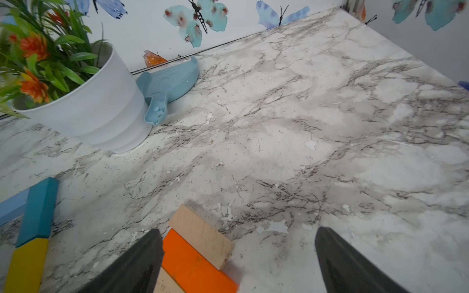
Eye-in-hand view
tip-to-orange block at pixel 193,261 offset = 2 inches to the left, 3 inches down and 1 inch forward
